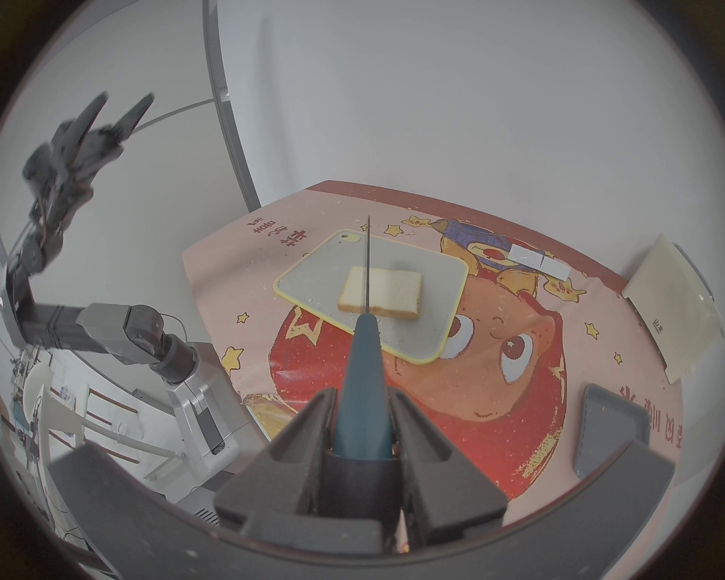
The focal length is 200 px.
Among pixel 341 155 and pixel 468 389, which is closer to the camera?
pixel 468 389

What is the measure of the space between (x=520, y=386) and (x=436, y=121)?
21.94 inches

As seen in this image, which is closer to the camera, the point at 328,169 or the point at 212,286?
the point at 212,286

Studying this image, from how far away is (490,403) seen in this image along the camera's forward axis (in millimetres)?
148

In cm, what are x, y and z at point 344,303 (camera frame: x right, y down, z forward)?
(-2.3, 1.7, 24.8)

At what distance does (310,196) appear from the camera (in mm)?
599

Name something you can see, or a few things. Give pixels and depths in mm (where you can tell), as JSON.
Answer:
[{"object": "dark grey rectangular plate", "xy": [611, 426]}, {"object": "cream toaster", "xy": [671, 309]}, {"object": "black-bladed knife", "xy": [368, 264], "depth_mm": 306}]

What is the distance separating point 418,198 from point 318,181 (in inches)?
19.31

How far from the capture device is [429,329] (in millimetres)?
218

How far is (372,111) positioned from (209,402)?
2.674 ft

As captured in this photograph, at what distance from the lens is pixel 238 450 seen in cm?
22.3

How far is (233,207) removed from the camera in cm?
64.7

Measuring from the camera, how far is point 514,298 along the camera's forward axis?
238 mm

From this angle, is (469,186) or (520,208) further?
(469,186)

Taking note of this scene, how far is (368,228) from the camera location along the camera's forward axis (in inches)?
15.66

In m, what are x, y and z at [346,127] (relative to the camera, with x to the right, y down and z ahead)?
(-0.052, -0.539, 0.536)

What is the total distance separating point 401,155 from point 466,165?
19.1cm

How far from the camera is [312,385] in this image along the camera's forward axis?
18.6 centimetres
